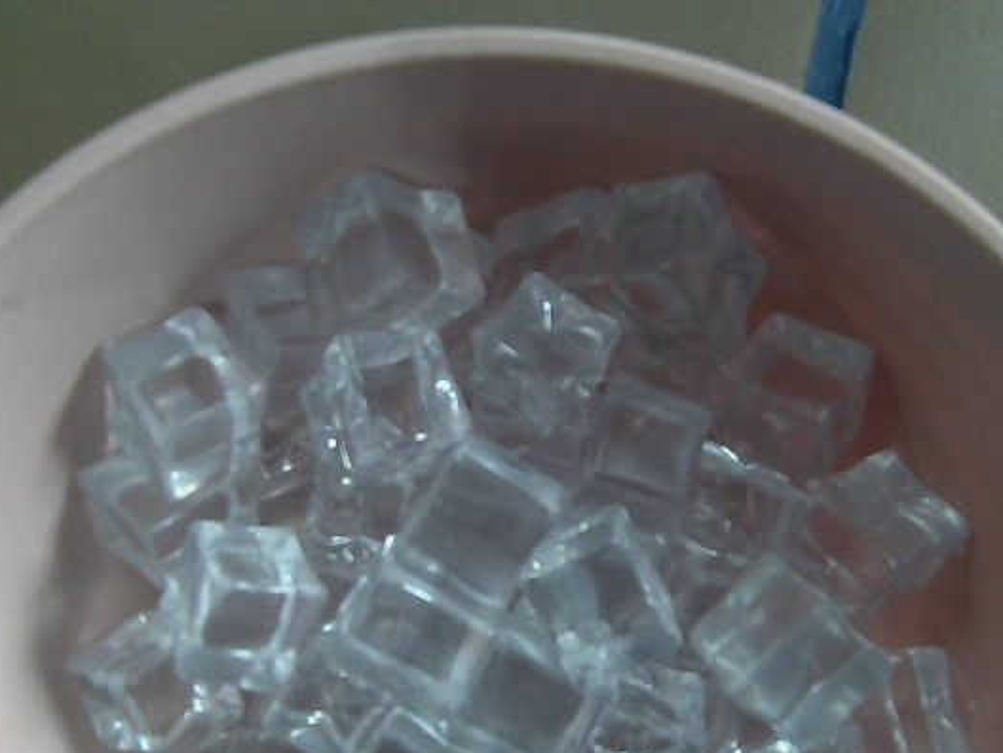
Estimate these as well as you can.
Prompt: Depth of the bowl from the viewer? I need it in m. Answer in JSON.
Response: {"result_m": 0.133}

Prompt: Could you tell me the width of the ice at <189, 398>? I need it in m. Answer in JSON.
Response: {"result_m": 0.029}

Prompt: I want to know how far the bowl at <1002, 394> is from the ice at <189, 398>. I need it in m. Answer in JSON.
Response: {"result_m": 0.132}

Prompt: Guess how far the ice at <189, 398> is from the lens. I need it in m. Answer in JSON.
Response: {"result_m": 0.152}

